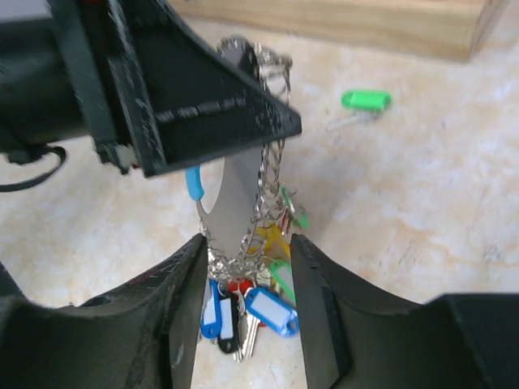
Prompt: A guess about which side of the green-tagged key located at (280, 269) the green key located at (371, 100) is on turned out incorrect. Which side was guessed, left or right?
Response: left

Prompt: Would an arrow drawn from the gripper pointing away from the green key located at (371, 100) aim to the right or left?
Response: left

